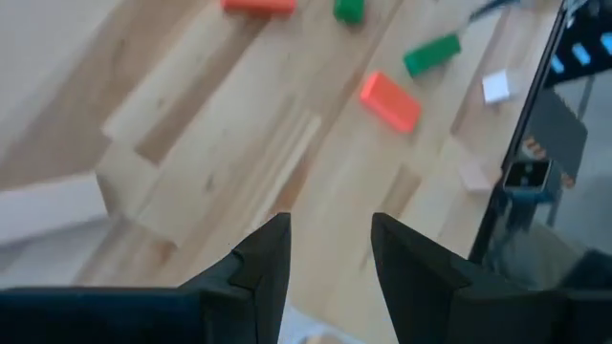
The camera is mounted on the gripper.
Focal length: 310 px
The distance between the lens and the green bar block seen at <422, 58> is 32 cm.
